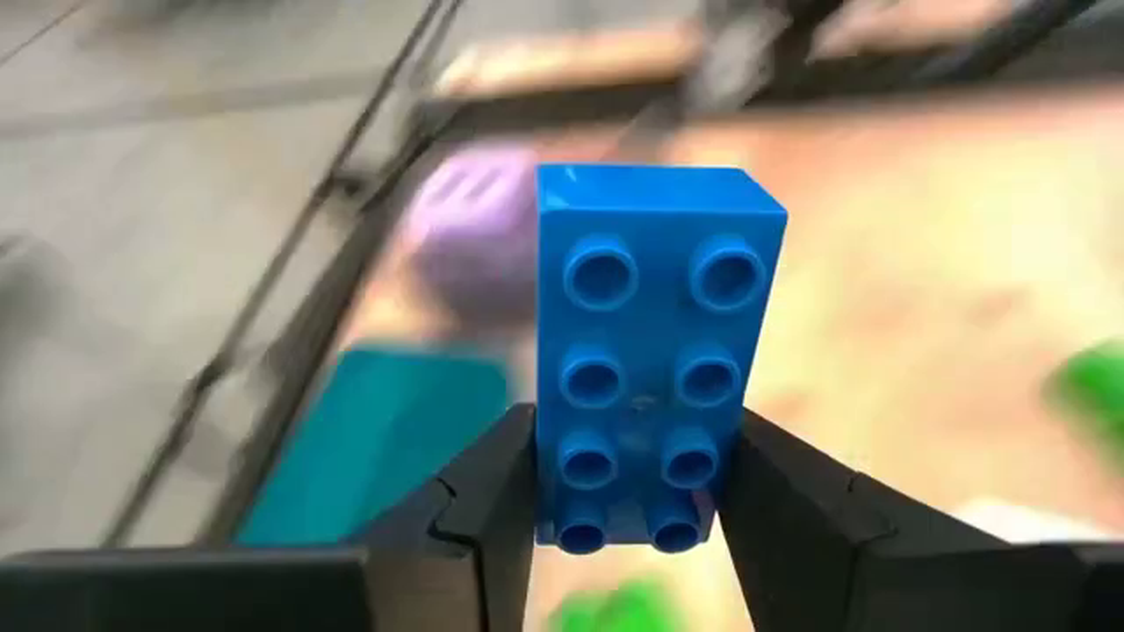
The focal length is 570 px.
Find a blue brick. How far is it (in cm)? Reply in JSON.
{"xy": [654, 334], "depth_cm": 7.8}
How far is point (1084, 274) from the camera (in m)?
0.338
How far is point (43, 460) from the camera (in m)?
1.624
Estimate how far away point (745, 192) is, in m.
0.077
